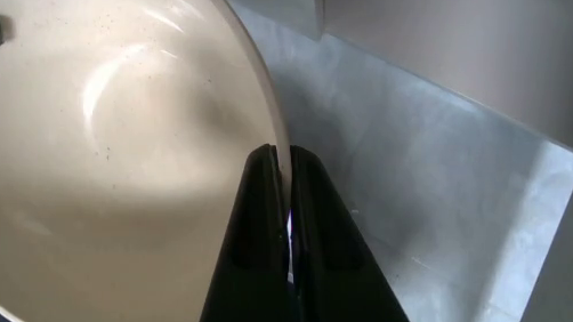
**Depth estimate for the surface at 441,133, please. Use a full sentence.**
The surface at 441,133 appears at a camera distance of 0.595 m.

**How far does the surface at 458,123 lie from the point of view of this shot? Use a full sentence.**
The distance between the lens and the surface at 458,123 is 0.589 m.

**Would the surface at 493,85 be more than 0.21 m from the camera in this shot? (yes/no)**
yes

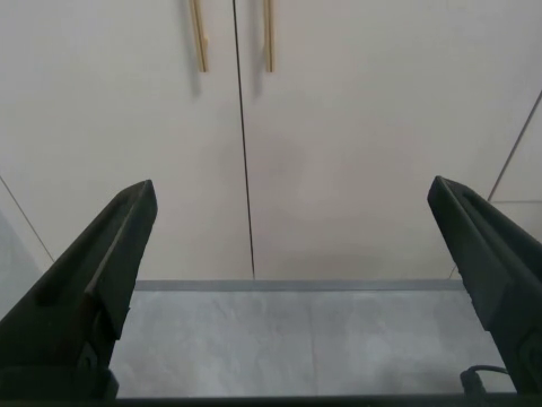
**Depth estimate for the surface at 273,27, please. Use a full sentence.**
The surface at 273,27 appears at a camera distance of 0.409 m.

**How far does the surface at 506,196 lie from the point of view of this shot? Use a full sentence.**
The distance between the lens and the surface at 506,196 is 0.579 m.

**Would the surface at 139,86 be more than 0.2 m from the camera in this shot? (yes/no)**
yes

